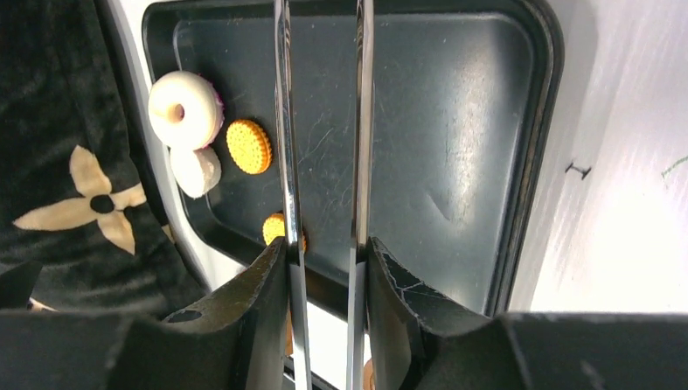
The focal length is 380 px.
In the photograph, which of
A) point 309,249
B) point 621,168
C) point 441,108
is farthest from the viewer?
point 309,249

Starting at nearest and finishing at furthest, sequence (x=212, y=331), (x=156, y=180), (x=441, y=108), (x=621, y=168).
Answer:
(x=212, y=331) < (x=621, y=168) < (x=441, y=108) < (x=156, y=180)

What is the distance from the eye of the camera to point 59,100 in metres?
0.38

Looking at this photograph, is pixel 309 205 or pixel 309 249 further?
pixel 309 249

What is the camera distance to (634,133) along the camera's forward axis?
0.548 feet

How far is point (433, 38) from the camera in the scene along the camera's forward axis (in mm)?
205

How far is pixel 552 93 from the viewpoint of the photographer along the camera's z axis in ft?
0.53

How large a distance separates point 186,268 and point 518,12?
20.42 inches

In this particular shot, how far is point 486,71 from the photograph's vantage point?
7.65 inches

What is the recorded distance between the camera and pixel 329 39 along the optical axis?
24.6 centimetres

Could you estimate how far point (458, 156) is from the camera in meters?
0.22

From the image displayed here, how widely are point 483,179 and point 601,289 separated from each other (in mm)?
82

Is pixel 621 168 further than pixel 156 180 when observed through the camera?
No

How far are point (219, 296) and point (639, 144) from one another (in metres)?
0.18

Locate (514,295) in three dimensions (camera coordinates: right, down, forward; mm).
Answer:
(104, 61, 232)

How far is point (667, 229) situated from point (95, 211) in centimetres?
50.3

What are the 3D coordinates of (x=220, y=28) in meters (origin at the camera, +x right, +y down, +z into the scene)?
(-0.100, -0.135, 0.305)

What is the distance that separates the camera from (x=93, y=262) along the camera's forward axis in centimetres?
43.5

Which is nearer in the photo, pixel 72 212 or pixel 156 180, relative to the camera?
pixel 72 212

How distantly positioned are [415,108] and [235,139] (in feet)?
0.56

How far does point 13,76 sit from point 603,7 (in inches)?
18.00

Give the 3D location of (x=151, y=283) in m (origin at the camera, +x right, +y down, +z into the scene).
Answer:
(-0.250, 0.115, 0.479)

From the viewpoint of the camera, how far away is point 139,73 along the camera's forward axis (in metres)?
0.41
